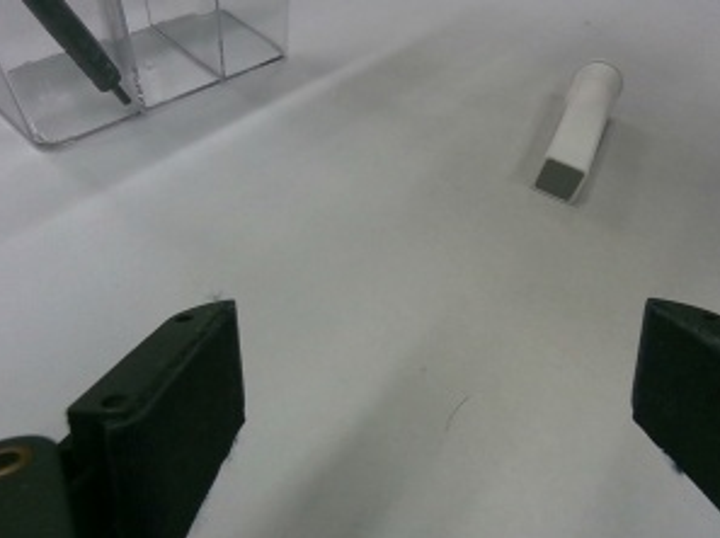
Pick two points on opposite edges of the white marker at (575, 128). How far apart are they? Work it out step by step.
Real size ≈ 1.9 cm
Edge pixels: (559, 122), (600, 137)
Apparent size = √((600 - 559)² + (137 - 122)²) = 44 px
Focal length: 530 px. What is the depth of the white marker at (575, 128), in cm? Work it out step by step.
Distance from the camera = focal length × real size / apparent size = 530 × 1.9 / 44 = 22.9 cm
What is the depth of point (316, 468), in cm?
14.7
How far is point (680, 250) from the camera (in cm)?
23.1
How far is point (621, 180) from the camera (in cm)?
25.5
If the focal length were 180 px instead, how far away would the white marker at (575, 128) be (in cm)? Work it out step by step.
Distance from the camera = focal length × real size / apparent size = 180 × 1.9 / 44 = 7.8 cm
